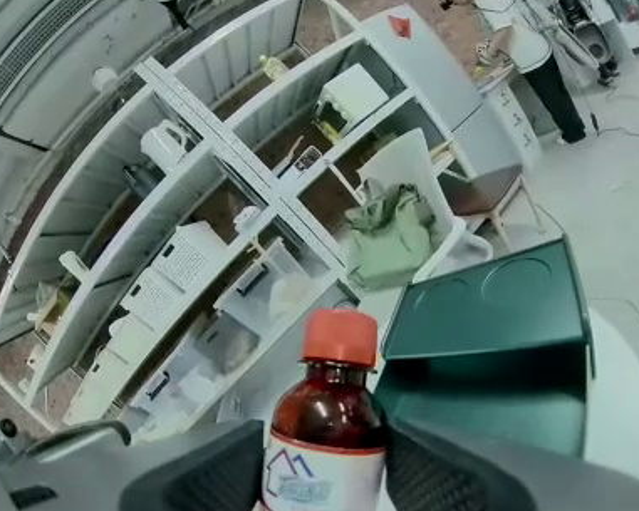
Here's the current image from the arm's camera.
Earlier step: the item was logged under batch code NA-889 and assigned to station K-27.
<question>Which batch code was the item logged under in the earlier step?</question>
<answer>The item was logged under batch code NA-889.</answer>
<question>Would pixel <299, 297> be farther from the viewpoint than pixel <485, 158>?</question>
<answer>nope</answer>
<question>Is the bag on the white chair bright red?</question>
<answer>No, it isn't.</answer>
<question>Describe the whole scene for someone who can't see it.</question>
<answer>A gripper holds a bottle in a room with a pale floor, seen through a tilted wide-angle camera. Behind it are shelves holding bins, baskets and assorted household items, along with a couple of chairs and a box. Someone in dark trousers stands near a set of drawers in the background.</answer>
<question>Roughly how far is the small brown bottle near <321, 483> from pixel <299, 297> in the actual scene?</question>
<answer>113.9 cm</answer>
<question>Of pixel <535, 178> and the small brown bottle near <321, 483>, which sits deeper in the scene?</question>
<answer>pixel <535, 178></answer>
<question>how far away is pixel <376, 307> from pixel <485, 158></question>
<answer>129.1 cm</answer>
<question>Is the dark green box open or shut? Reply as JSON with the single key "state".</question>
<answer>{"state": "open"}</answer>
